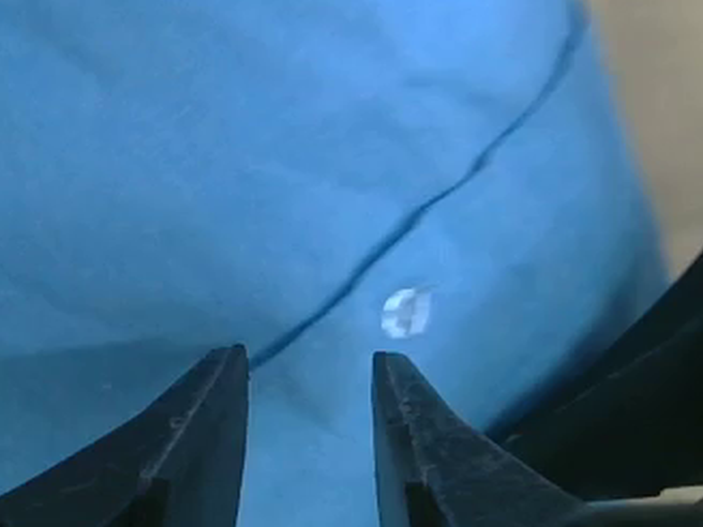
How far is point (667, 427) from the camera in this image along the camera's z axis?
218mm

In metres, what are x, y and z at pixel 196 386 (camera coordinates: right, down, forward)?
(-0.023, 0.018, 0.121)

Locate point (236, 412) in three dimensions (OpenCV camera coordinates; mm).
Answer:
(-19, 24, 137)

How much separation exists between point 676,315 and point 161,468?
0.510 ft

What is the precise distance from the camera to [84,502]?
0.080 metres

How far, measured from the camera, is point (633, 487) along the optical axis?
22.7 cm

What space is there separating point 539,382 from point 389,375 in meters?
0.119

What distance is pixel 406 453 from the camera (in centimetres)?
9.6

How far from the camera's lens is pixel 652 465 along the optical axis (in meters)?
0.224

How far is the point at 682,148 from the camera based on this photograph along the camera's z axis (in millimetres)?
296

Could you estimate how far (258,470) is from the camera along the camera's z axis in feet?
0.608

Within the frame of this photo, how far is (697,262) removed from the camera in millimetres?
214

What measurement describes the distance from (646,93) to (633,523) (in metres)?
0.270

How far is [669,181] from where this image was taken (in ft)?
0.965

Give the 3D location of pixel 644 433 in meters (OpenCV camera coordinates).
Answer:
(0.076, 0.044, 0.217)

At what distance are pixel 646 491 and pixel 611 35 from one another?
13.8cm
